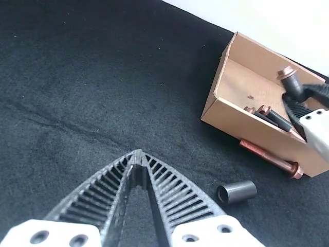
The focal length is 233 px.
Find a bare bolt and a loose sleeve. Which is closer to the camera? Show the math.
Bare bolt: at (270, 159), depth ≈ 27.1 cm
Loose sleeve: at (237, 192), depth ≈ 22.2 cm
Comparison: 22.2 < 27.1
Closer to the camera: loose sleeve
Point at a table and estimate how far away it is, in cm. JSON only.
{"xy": [77, 77], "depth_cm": 24.9}
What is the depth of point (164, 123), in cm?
25.4
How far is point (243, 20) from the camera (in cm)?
44.4
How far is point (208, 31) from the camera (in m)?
0.404
